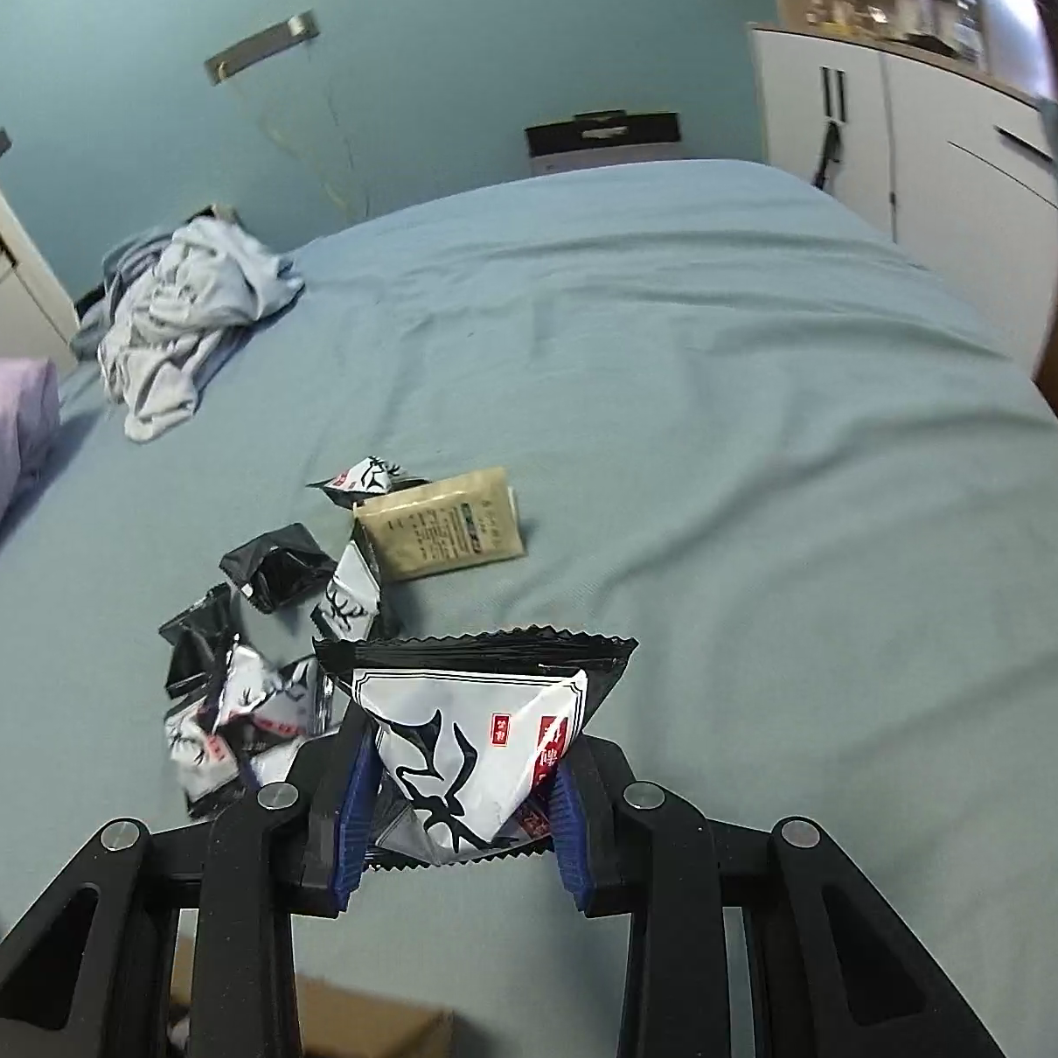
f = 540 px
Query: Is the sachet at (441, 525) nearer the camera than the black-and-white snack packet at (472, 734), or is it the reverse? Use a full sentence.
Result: The nearer to the camera, of the sachet at (441, 525) and the black-and-white snack packet at (472, 734), is the black-and-white snack packet.
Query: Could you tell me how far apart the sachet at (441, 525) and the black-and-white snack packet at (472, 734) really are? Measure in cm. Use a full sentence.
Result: A string stretched from the sachet at (441, 525) to the black-and-white snack packet at (472, 734) would measure 17.4 centimetres.
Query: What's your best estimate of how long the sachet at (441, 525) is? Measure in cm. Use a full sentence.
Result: Taking its longest dimension, the sachet at (441, 525) measures about 7.5 centimetres.
